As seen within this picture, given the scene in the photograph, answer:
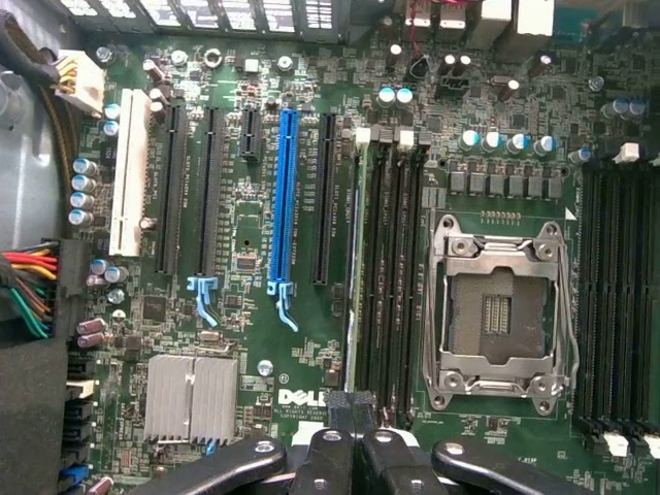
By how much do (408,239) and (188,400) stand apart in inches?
5.65

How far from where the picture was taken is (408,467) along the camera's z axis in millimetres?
83

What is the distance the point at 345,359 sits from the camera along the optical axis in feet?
0.71

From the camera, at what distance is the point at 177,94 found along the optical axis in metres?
0.22

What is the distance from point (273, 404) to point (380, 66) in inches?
7.65

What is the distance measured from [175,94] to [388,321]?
170 millimetres

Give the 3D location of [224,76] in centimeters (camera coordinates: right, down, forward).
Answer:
(-5.8, -9.8, 22.4)

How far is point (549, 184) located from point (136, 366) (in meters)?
0.24

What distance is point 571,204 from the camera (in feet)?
0.73

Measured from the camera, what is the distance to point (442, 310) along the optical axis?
0.703 feet

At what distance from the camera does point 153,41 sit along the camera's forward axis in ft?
0.74

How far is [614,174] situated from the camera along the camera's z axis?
0.22 m

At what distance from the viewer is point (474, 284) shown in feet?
0.71

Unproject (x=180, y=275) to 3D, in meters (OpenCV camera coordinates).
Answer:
(-0.081, 0.013, 0.221)

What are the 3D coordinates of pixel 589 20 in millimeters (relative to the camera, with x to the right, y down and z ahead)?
(141, -126, 217)

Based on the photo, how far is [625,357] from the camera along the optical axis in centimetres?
21.6

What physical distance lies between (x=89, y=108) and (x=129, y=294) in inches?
4.02

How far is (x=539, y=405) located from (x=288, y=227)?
0.17 metres
